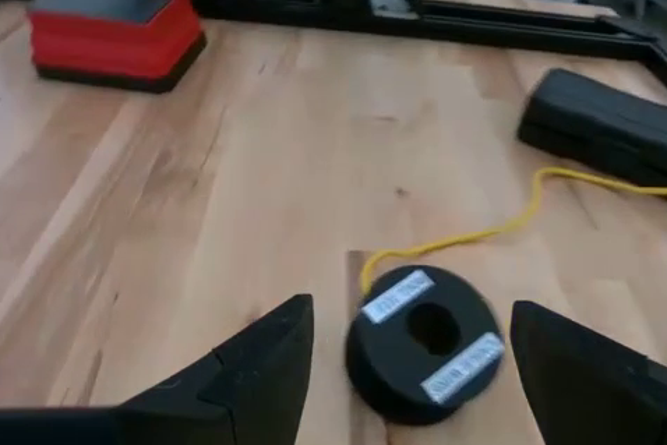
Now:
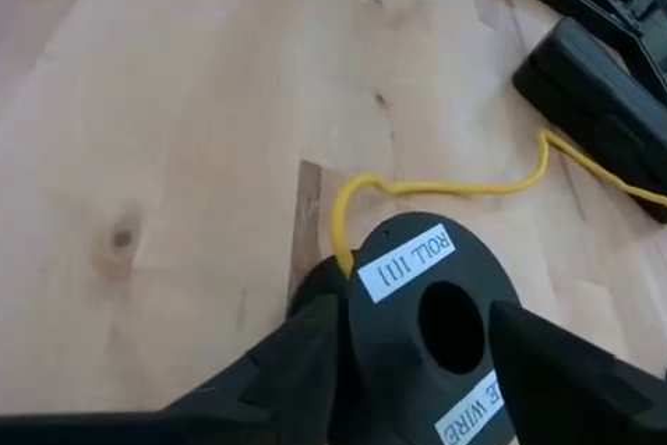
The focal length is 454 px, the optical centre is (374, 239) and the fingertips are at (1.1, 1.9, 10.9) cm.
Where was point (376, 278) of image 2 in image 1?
[375, 310]
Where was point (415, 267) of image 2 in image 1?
[402, 298]
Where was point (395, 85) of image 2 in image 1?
[412, 177]
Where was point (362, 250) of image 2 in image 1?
[367, 296]
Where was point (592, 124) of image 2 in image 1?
[588, 149]
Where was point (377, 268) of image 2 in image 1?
[376, 304]
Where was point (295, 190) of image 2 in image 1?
[344, 272]
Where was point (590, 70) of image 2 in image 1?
[570, 108]
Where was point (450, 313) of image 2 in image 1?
[438, 322]
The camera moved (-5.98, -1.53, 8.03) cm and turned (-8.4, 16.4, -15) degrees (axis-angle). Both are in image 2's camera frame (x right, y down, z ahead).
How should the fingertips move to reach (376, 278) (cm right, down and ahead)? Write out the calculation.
In image 1: (375, 310)
Lens distortion: small
Corrected for the turn = (375, 310) rotated by (8.4, -16.4, 15) degrees = (233, 225)
Shift in x = 233 - 376 = -143 px
Pixels from centre = 233 - 374 = -141 px
Depth = (focal length * move right - pixels from centre * move ahead) / shift = (454 * (-5.98) - (-141) * 8.03) / (-143) = (-2714.92 - (-1132.23)) / (-143) = -1582.69 / (-143) = 11.1 cm
Right of the camera = (x - centre x) * depth / focal length = (376 - 374) * 11.1 / 454 = 0.0 cm
Down from the camera = (y - centre y) * depth / focal length = (278 - 239) * 11.1 / 454 = 1.0 cm
From the fingertips = (right, down, depth) - fingertips = (0.0, 1.0, 11.1) - (1.1, 1.9, 10.9) = (-1.1, -0.9, 0.2) cm
Between the fingers? yes
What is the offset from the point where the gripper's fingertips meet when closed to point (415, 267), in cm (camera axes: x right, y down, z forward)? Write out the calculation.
In image 1: (402, 298)
Lens distortion: small
Corrected for the turn = (402, 298) rotated by (8.4, -16.4, 15) degrees = (264, 220)
Shift in x = 264 - 415 = -151 px
Pixels from centre = 264 - 374 = -110 px
Depth = (focal length * move right - pixels from centre * move ahead) / shift = (454 * (-5.98) - (-110) * 8.03) / (-151) = (-2714.92 - (-883.3)) / (-151) = -1831.62 / (-151) = 12.1 cm
Right of the camera = (x - centre x) * depth / focal length = (415 - 374) * 12.1 / 454 = 1.1 cm
Down from the camera = (y - centre y) * depth / focal length = (267 - 239) * 12.1 / 454 = 0.7 cm
From the fingertips = (right, down, depth) - fingertips = (1.1, 0.7, 12.1) - (1.1, 1.9, 10.9) = (0.0, -1.2, 1.2) cm
Between the fingers? no
